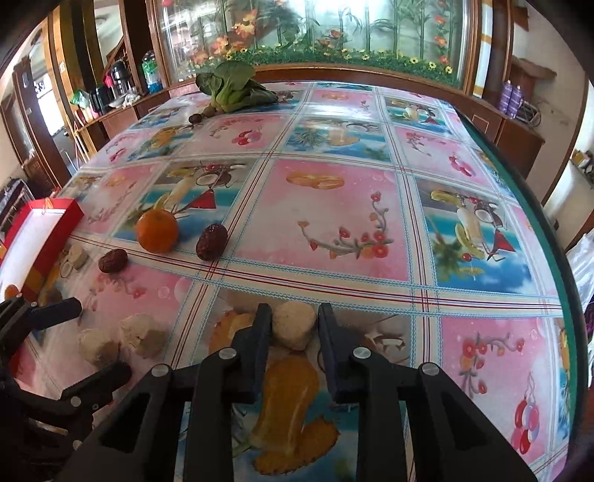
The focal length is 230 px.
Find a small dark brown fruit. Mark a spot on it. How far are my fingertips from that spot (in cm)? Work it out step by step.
Where the fingertips would meet: pixel (296, 313), depth ≈ 12.9 cm
Small dark brown fruit: pixel (211, 245), depth ≈ 14.9 cm
Forward = object depth − fingertip depth = 14.9 − 12.9 = 2.0 cm
Right of the fingertips ≈ -5.8 cm
Down from the fingertips ≈ -4.0 cm
Total distance = √(forward² + right² + down²) = √(2.0² + (-5.8)² + (-4.0)²) = 7.3 cm
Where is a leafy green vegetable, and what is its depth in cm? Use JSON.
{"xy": [232, 89], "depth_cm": 32.5}
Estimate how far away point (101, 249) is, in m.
0.172
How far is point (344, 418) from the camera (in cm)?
9.2
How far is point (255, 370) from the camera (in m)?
0.073
